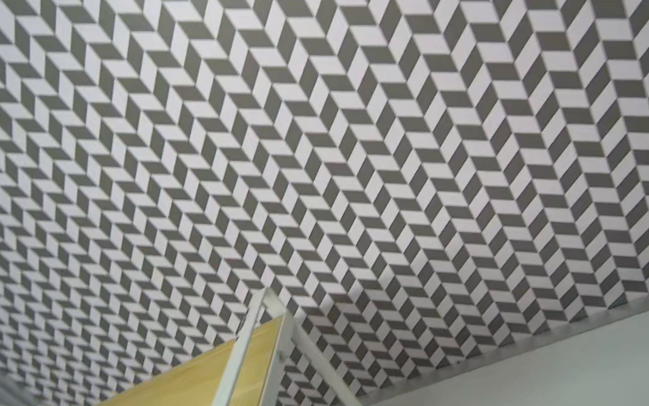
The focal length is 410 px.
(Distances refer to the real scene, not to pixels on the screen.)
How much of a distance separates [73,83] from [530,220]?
0.532 meters

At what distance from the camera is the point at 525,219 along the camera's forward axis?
0.465m

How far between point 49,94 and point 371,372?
1.772 feet

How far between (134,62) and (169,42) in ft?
0.159

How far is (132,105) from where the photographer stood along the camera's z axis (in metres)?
0.453

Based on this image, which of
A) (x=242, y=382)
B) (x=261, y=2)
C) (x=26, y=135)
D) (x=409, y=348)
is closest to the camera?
(x=242, y=382)

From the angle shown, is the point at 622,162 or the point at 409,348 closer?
the point at 622,162

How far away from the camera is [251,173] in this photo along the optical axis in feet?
1.555

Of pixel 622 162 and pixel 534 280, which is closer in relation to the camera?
pixel 622 162

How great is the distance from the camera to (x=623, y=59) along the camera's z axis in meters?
0.382

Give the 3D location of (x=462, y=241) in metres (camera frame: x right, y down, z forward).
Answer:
(0.163, 0.044, 0.486)

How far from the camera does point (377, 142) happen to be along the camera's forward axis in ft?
1.447

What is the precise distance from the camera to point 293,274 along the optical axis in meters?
0.532

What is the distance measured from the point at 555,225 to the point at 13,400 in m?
0.923

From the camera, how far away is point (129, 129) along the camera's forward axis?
467 mm

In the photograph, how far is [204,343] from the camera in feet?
2.002

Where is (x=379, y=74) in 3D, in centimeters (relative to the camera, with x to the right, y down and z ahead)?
(5.5, -11.8, 40.9)

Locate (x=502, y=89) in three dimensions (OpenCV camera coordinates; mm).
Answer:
(172, -101, 405)

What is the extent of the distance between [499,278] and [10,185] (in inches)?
25.03

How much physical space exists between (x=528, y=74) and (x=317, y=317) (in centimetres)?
37.1

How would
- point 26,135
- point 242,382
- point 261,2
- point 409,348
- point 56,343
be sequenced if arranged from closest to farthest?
point 242,382 < point 261,2 < point 26,135 < point 409,348 < point 56,343

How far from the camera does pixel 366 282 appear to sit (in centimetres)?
52.7
